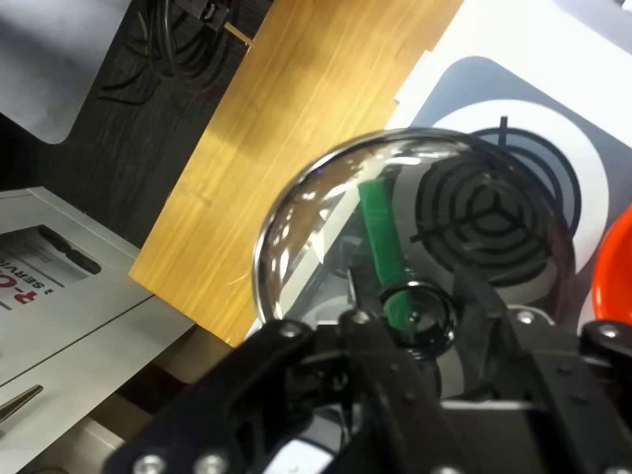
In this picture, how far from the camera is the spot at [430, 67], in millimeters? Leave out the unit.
262
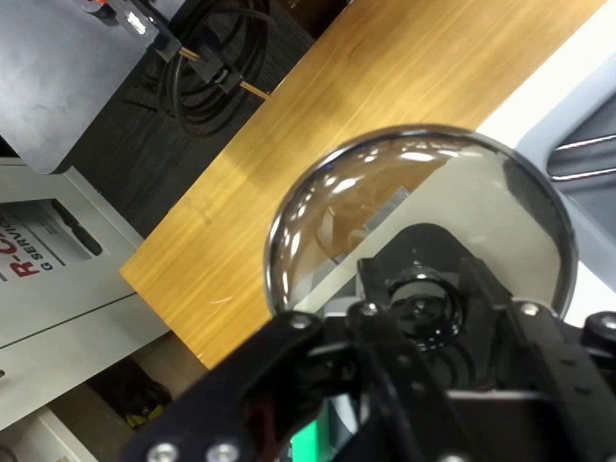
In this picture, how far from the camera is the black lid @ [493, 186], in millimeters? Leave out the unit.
180
